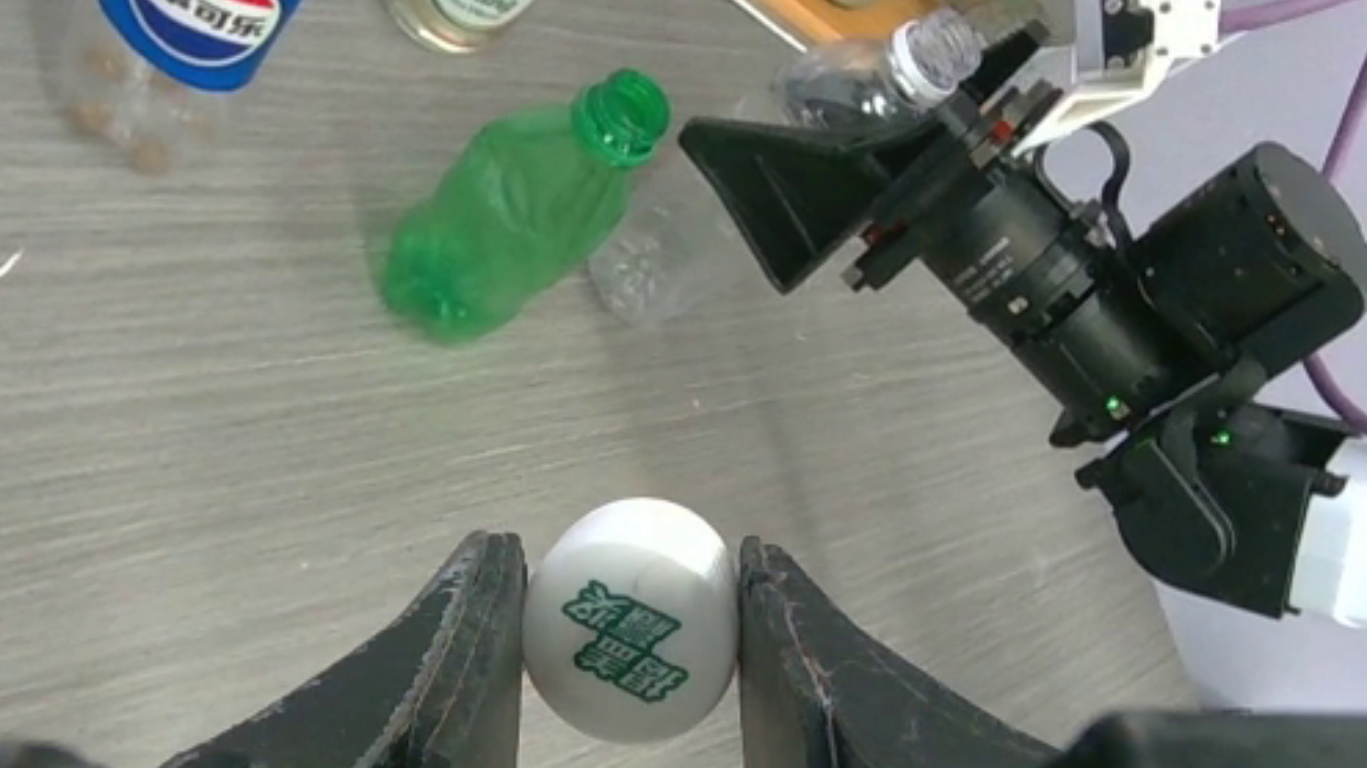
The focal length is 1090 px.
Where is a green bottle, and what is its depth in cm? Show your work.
Position in the image: (531, 197)
Edge pixels: (468, 149), (590, 253)
Apparent size = √((590 − 468)² + (253 − 149)²) = 160 px
True size ≈ 5.8 cm
Depth = focal length × true size ÷ apparent size = 1090 × 5.8 ÷ 160 = 39.5 cm
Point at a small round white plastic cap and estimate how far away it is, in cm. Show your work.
Position in the image: (631, 609)
Edge pixels: (631, 501), (631, 741)
Apparent size = 741 − 501 = 240 px
True size ≈ 3.2 cm
Depth = focal length × true size ÷ apparent size = 1090 × 3.2 ÷ 240 = 14.5 cm
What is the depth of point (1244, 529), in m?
0.389
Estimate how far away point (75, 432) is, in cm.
37.3
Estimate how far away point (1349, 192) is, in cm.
67.6
